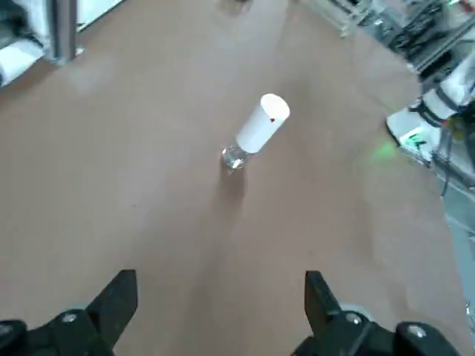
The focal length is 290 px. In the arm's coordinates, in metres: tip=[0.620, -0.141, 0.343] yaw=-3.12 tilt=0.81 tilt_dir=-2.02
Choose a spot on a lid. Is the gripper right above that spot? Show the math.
Lid: pixel (263, 124)
Where the gripper would land: (134, 331)
Gap right in the picture ~ 0.138 m
Gap up in the picture ~ 0.332 m
Picture right, in the arm's axes = (cos(yaw), sin(yaw)) = (cos(-3.12), sin(-3.12)) = (-1.000, -0.022)
Picture up, in the arm's axes = (-sin(yaw), cos(yaw)) = (0.022, -1.000)
Move = gap right * picture right + gap up * picture up = 0.138 * (-1.000, -0.022) + 0.332 * (0.022, -1.000) = (-0.131, -0.335) m
Goal = tip + move = (0.620, -0.141) + (-0.131, -0.335) = (0.489, -0.476) m
Distance to move = sqrt((-0.131)**2 + (-0.335)**2) = 0.360 m
Lined up (within 0.02 m)? 0.360 >= 0.02, so no
